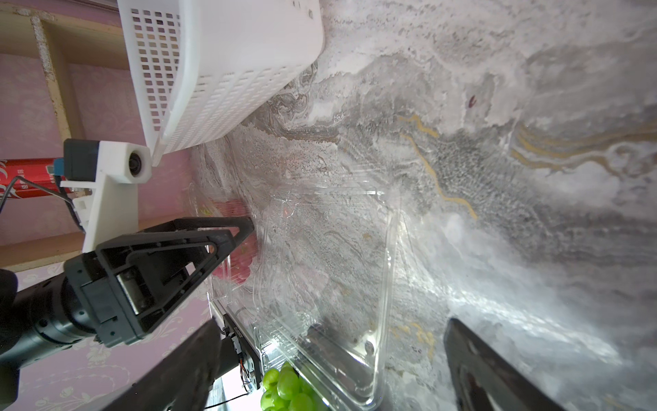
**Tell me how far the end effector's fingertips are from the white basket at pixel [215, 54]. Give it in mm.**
Estimated at 145 mm.

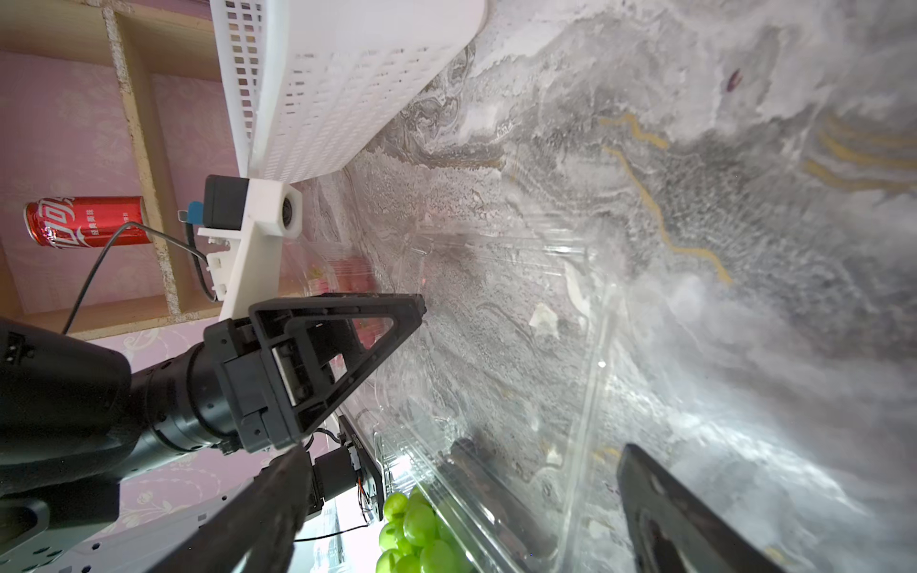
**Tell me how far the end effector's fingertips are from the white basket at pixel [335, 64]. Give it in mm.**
Estimated at 175 mm.

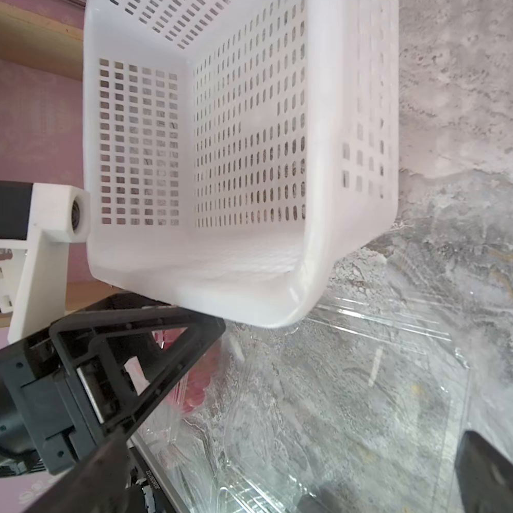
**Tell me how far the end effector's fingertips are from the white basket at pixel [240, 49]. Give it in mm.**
Estimated at 327 mm.

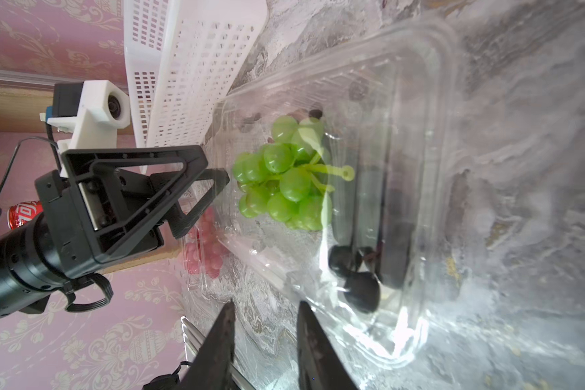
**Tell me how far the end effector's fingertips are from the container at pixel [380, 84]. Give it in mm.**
Estimated at 147 mm.

